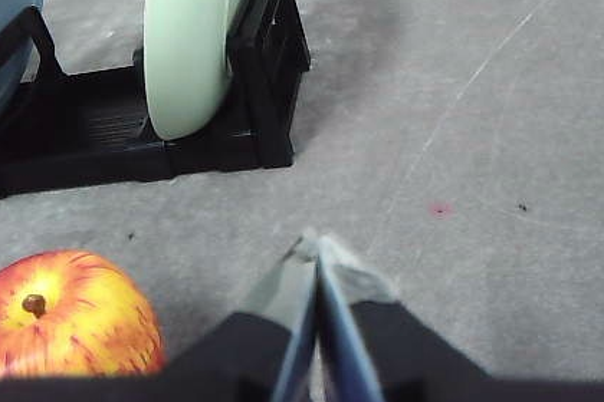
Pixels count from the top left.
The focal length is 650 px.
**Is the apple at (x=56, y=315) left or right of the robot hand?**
Left

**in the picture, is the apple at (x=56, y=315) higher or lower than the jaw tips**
Lower

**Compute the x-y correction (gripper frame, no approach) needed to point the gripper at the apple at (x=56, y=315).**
Left 8.5cm / down 6.1cm

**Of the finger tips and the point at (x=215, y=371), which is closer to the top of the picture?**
The finger tips

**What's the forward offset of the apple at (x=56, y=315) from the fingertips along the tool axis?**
6.0cm

